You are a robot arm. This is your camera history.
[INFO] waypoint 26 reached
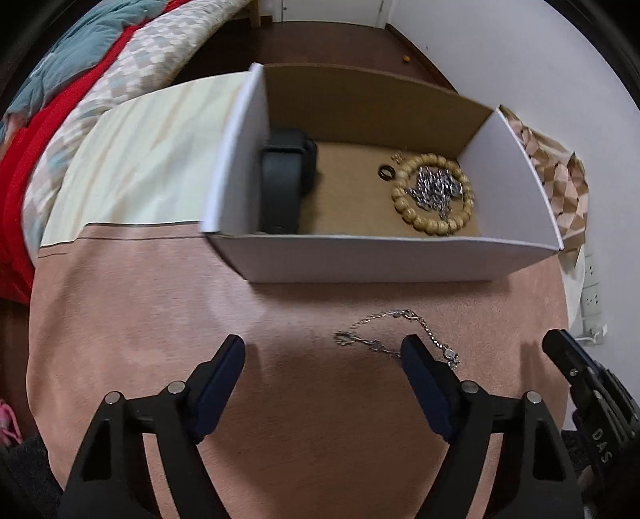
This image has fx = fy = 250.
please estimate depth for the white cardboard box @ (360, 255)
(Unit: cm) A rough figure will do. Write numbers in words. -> Ten centimetres
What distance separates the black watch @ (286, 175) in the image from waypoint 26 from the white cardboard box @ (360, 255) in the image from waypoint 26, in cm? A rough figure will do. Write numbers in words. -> Five centimetres
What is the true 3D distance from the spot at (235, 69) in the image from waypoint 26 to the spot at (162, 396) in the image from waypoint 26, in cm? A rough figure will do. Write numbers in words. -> One hundred forty-one centimetres
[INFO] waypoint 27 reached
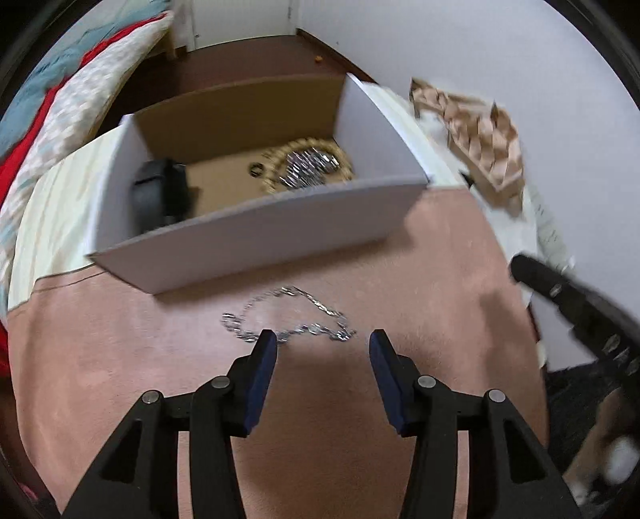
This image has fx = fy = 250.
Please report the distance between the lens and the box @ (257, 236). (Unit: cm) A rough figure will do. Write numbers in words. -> Twelve centimetres
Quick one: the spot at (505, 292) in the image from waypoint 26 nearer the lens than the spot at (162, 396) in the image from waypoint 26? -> No
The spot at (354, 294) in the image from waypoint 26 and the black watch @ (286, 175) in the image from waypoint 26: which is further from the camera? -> The spot at (354, 294) in the image from waypoint 26
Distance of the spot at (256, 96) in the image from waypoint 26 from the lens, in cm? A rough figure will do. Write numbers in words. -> Eleven centimetres
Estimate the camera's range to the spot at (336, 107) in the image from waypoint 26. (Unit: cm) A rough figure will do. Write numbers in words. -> Fourteen centimetres
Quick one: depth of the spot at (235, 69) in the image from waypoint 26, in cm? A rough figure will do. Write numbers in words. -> Eighty-eight centimetres
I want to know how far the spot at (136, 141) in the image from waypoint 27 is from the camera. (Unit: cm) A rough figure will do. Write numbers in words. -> Twelve centimetres
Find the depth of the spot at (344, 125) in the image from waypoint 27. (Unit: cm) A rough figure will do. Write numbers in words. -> Eighteen centimetres
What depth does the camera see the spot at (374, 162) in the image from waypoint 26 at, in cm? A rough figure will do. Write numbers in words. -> Seventeen centimetres
